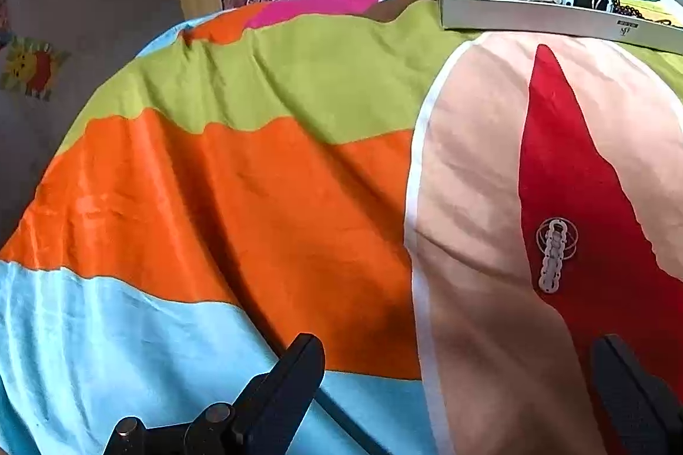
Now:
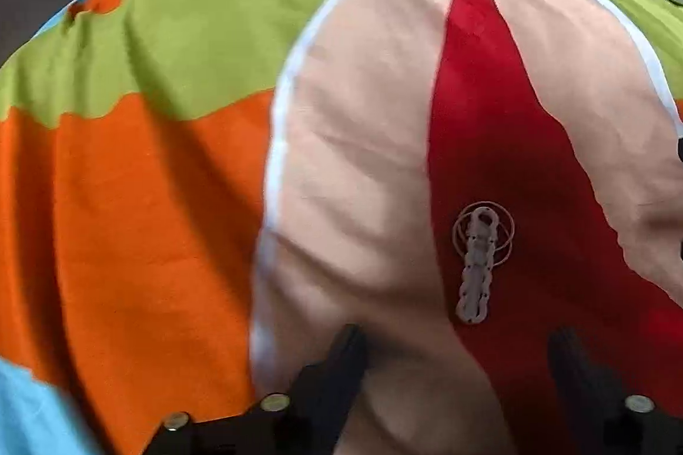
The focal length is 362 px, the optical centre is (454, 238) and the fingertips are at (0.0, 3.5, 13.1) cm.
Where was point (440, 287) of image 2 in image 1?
[528, 269]
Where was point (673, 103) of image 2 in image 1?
out of view
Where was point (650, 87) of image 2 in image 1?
[680, 136]
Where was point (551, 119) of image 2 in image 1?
[604, 162]
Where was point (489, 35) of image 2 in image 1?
[560, 99]
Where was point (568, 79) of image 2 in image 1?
[617, 131]
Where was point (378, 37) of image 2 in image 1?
[483, 97]
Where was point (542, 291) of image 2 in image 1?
[596, 277]
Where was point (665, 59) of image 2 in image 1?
out of view
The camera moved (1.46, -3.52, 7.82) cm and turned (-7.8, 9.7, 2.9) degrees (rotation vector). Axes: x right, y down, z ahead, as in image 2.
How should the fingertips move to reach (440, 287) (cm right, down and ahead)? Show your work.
Same point in image 1: (528, 269)
Lens distortion: small
Without the rotation = (528, 269) rotated by (7.8, -9.7, -2.9) degrees = (466, 217)
Parallax in y = 217 - 287 = -70 px
Pixels from centre = 217 - 238 = -21 px
Depth = (focal length * move down - pixels from centre * move ahead) / parallax = (362 * (-3.52) - (-21) * 7.82) / (-70) = (-1274.24 - (-164.22)) / (-70) = -1110.02 / (-70) = 15.9 cm
Right of the camera = (x - centre x) * depth / focal length = (440 - 454) * 15.9 / 362 = -0.6 cm
Down from the camera = (y - centre y) * depth / focal length = (287 - 238) * 15.9 / 362 = 2.2 cm
From the fingertips = (right, down, depth) - fingertips = (-0.6, 2.2, 15.9) - (0.0, 3.5, 13.1) = (-0.6, -1.3, 2.8) cm
Is that point where the fingertips would close? no
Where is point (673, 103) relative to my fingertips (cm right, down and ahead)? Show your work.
Same point in image 1: out of view, so can't triangulate
Estimated depth ≈ 22.1 cm
Right of the camera ≈ 16.5 cm
Down from the camera ≈ -10.1 cm
From the fingertips = (right, down, depth) - fingertips = (16.5, -10.1, 22.1) - (0.0, 3.5, 13.1) = (16.5, -13.6, 9.0) cm
Is that point where the fingertips would close? no
